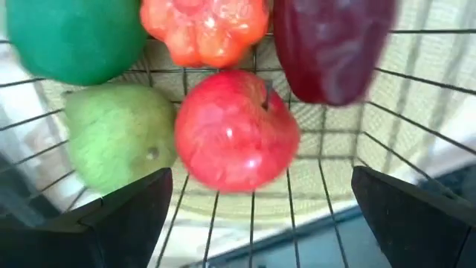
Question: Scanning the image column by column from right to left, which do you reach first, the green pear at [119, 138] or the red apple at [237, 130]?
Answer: The red apple.

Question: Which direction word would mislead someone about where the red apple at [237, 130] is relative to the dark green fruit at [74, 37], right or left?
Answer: Left.

